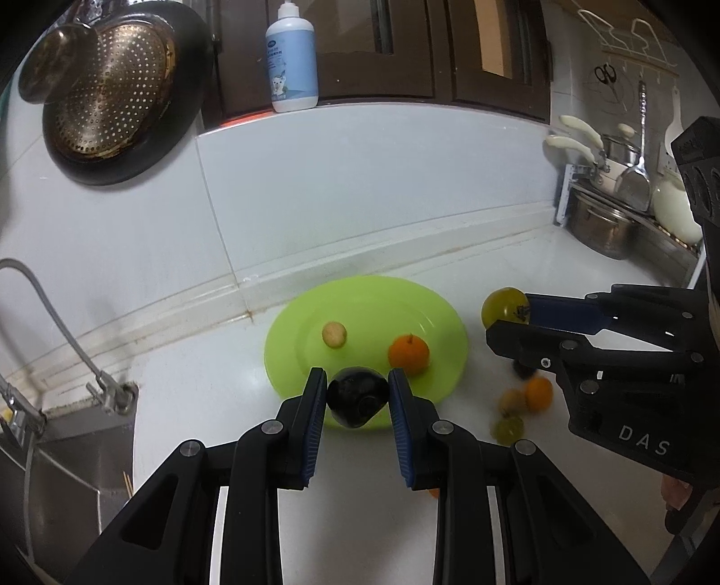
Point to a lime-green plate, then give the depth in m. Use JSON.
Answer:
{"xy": [432, 311], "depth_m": 0.317}

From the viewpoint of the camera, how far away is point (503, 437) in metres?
0.186

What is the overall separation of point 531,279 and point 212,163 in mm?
474

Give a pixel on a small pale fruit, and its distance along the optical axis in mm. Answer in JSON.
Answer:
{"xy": [334, 335], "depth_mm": 288}

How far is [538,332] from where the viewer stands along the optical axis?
103mm

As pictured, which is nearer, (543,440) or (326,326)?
(543,440)

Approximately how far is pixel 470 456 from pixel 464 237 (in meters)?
0.445

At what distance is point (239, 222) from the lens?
11.97 inches

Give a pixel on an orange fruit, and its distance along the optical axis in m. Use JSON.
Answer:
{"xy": [408, 353], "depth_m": 0.247}

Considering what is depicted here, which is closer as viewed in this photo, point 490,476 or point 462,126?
point 490,476

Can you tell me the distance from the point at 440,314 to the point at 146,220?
0.368m

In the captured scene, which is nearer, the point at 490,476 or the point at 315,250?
the point at 490,476

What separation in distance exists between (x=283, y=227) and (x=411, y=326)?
0.200m

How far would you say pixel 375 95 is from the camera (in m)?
0.327

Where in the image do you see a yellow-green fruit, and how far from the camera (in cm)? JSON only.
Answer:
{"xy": [504, 306], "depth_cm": 12.9}

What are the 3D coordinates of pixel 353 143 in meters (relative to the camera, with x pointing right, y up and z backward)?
(-0.003, 0.201, -0.303)

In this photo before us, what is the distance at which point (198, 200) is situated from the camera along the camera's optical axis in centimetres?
26.5

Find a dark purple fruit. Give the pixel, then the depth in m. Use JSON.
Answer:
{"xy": [357, 402], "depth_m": 0.106}

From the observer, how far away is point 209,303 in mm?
331

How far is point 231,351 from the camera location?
313 mm

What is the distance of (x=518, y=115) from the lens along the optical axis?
0.424 meters

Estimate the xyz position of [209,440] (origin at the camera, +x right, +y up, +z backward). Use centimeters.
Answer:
(-14.3, -13.2, -21.9)
